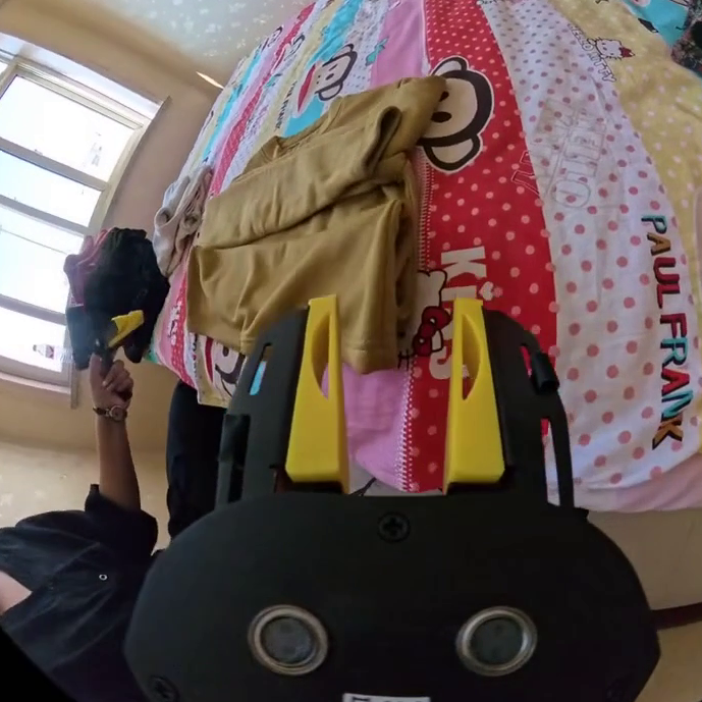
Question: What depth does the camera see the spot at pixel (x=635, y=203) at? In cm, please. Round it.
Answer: 12

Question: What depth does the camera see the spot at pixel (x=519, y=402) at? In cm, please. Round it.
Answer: 7

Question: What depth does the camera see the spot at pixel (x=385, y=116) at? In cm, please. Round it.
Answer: 24

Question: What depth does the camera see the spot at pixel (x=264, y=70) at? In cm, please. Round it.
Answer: 73

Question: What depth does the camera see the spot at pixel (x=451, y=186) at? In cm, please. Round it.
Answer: 23

